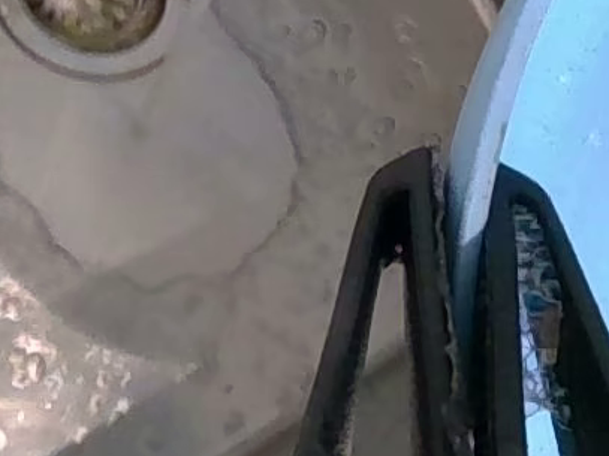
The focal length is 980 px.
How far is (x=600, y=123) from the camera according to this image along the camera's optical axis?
155 mm

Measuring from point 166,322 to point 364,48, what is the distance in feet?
0.69

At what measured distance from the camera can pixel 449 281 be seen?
0.356 feet

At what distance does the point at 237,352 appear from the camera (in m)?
0.53

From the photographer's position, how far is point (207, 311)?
1.714 ft

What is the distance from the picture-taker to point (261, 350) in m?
0.53

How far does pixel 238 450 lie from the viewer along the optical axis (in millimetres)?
511

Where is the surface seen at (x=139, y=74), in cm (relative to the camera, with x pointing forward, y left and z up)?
(53.1, 8.9, 8.4)

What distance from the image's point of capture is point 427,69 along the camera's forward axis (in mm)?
615

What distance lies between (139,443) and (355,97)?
238 millimetres

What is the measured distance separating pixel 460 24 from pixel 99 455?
0.35 metres

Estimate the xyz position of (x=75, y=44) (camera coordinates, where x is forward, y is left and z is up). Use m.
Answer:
(0.519, 0.121, 0.098)

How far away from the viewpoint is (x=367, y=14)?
1.974ft

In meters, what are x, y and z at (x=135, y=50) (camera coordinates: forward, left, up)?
(0.532, 0.092, 0.097)

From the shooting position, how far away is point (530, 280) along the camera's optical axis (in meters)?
0.11
